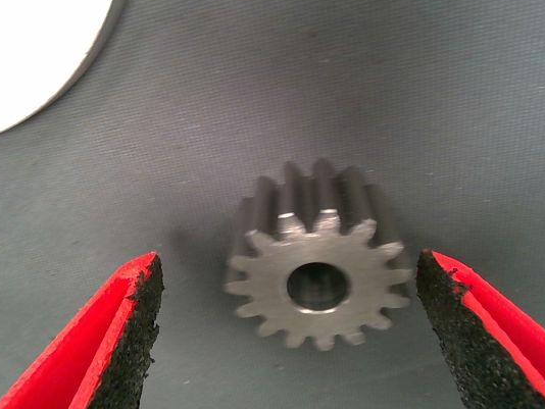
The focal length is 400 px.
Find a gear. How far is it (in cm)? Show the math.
Location: (331, 291)
Opposite edges: (269, 178), (351, 343)
Span in the image = sqrt((351 - 269)**2 + (343 - 178)**2) = 184 px
Actual span ~ 4.5 cm
Distance = focal length * actual span / span in the image = 400 * 4.5 / 184 = 9.8 cm
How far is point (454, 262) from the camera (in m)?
0.09
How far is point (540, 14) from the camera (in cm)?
8.5
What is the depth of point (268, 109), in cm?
9.8
